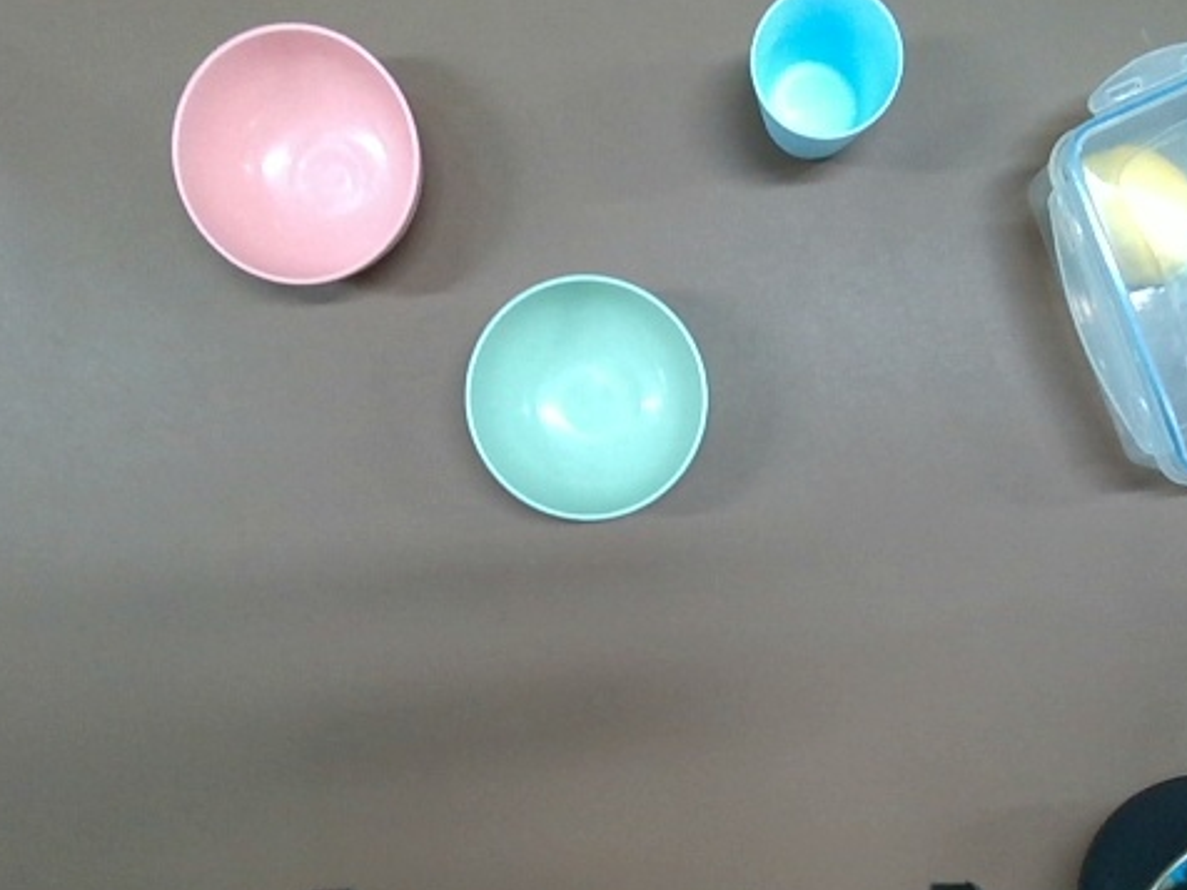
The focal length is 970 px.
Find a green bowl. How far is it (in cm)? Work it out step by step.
Location: (587, 375)
Edge pixels: (587, 275), (587, 519)
Apparent span = 519 - 275 = 244 px
Physical span ≈ 13.9 cm
Depth = focal length × physical span / apparent span = 970 × 13.9 / 244 = 55.3 cm
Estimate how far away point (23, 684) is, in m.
0.614
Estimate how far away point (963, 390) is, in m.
0.581
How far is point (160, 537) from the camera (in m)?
0.600
